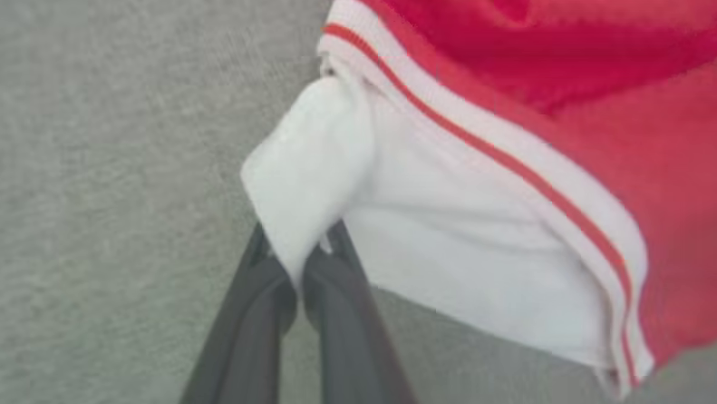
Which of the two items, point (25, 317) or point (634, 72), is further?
point (634, 72)

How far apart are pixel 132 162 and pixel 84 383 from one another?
0.067 meters

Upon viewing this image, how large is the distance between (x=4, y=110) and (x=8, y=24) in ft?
0.100

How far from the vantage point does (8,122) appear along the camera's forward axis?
128 millimetres

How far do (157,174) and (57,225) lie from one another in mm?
33

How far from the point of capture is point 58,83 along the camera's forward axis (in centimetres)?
13.1

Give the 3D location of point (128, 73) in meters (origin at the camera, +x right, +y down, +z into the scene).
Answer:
(-0.075, -0.042, 0.135)

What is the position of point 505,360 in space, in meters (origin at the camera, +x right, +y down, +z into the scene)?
(0.047, 0.051, 0.153)

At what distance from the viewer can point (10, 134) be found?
12.8 cm

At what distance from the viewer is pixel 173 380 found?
13.2 cm

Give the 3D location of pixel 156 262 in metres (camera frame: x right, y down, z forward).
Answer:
(-0.062, 0.019, 0.132)

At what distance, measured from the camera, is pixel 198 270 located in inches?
5.26

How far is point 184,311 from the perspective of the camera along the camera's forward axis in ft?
0.435

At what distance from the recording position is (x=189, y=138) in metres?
0.135

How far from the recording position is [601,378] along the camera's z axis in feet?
0.509

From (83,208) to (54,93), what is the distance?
0.129 ft

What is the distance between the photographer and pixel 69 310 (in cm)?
12.7

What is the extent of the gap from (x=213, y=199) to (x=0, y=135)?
0.232ft
